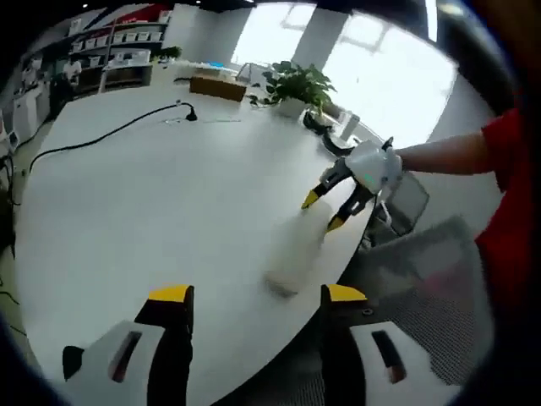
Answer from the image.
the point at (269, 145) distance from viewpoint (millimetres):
552
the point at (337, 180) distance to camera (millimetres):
306
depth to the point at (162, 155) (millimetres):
336
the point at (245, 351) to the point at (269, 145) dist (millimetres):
537
